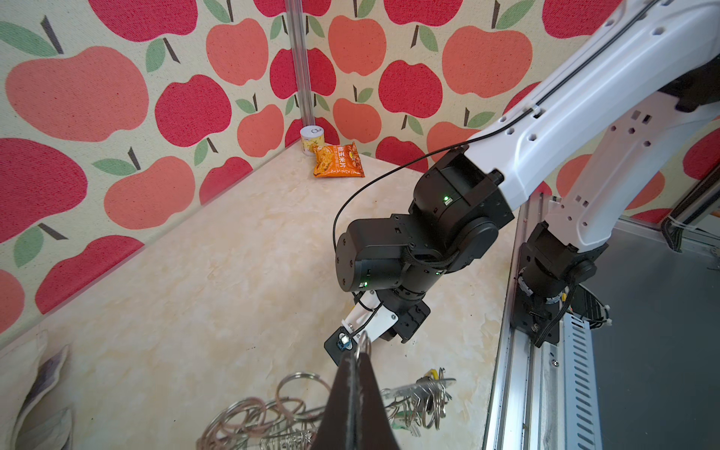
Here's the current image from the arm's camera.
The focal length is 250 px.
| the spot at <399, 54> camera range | 26.1 in |
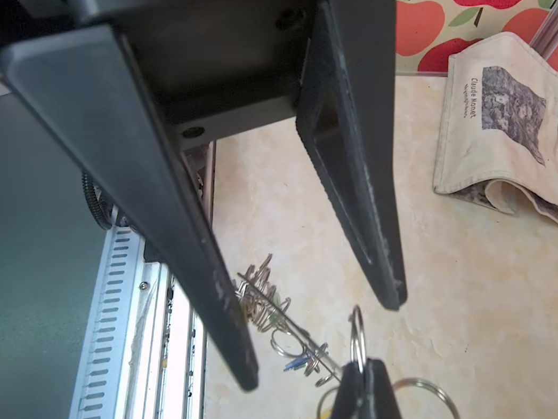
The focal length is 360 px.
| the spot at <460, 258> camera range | 21.0 in |
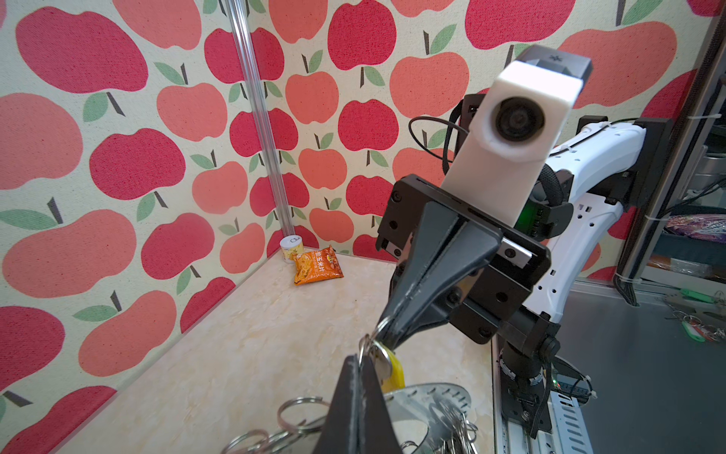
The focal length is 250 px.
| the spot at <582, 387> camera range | 17.6 in |
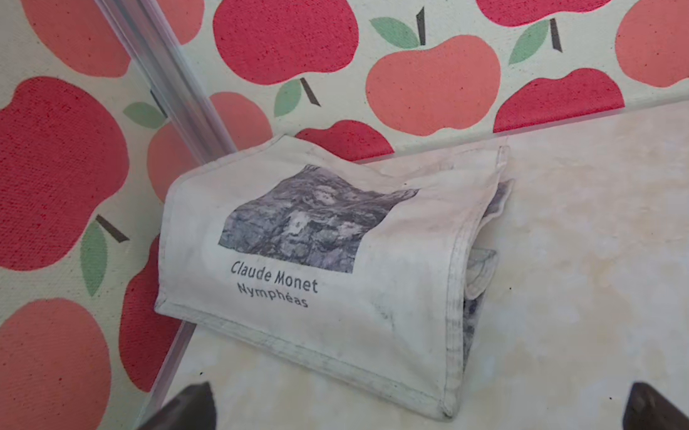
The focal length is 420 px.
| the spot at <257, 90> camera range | 23.6 in |
